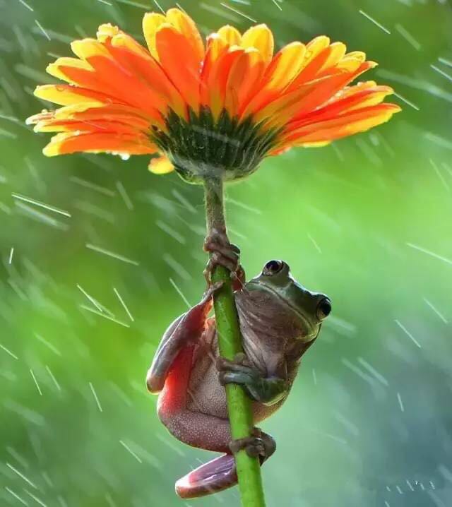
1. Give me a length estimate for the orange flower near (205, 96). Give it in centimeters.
8.9 cm
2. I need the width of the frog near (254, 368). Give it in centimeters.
3.5 cm
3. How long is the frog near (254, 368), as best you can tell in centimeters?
6.6 cm
